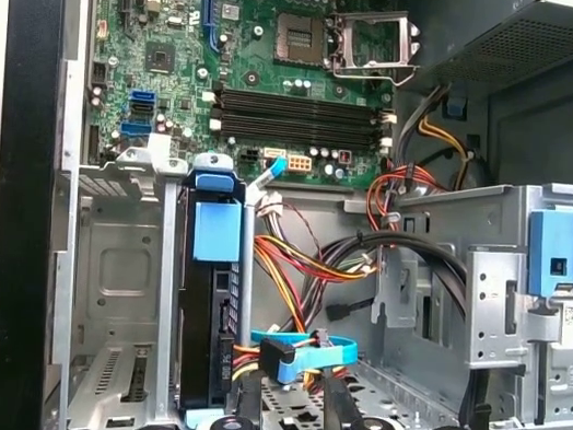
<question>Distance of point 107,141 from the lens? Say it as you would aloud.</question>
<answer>thirty-one centimetres</answer>
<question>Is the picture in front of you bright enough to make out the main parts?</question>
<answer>Yes, the scene is well lit and the main parts are easy to make out, though fine details are a bit soft.</answer>
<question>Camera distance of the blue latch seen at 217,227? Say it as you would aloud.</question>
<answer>nineteen centimetres</answer>
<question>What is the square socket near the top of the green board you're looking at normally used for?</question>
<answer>It normally holds the computer's processor and connects it to the board.</answer>
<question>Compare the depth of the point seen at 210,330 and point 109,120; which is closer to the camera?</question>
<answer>the point seen at 210,330</answer>
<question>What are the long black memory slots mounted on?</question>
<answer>the green circuit board</answer>
